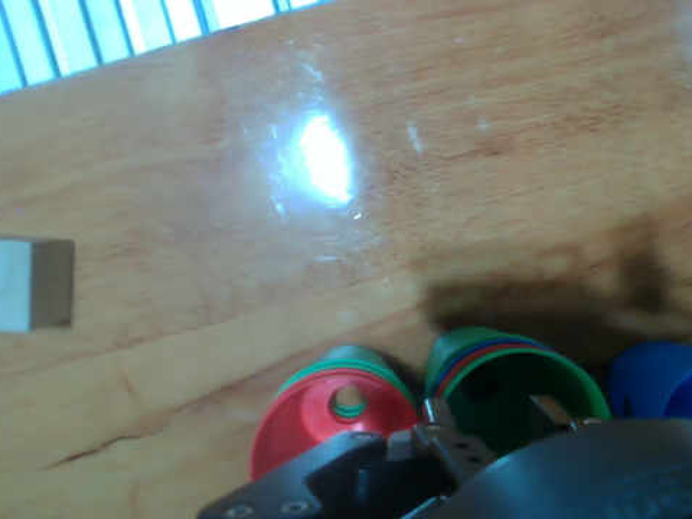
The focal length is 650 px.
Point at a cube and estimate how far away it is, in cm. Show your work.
Pixel: (3, 273)
Edges: (2, 330), (7, 236)
Apparent size = sqrt((7 - 2)**2 + (330 - 236)**2) = 94 px
Actual size ~ 4.9 cm
Distance = focal length * actual size / apparent size = 650 * 4.9 / 94 = 33.9 cm
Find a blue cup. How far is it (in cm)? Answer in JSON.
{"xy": [673, 381], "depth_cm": 31.7}
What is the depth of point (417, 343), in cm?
40.1
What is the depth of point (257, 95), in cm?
38.9
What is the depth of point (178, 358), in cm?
39.7
